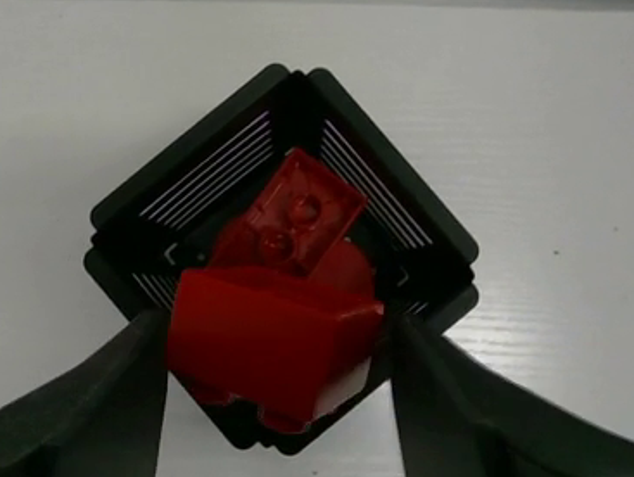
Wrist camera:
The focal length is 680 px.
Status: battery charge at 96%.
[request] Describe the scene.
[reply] A dark, square basket sits on a pale surface with several red plastic pieces inside it. A gripper reaches in from the bottom of the view, with a red block between its two dark fingers.
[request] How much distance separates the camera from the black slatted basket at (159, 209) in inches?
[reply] 8.2
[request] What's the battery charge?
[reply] The battery charge is at 96%.
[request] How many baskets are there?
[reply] One
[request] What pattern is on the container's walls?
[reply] Rows of parallel slits
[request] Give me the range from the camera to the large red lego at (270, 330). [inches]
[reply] 5.6
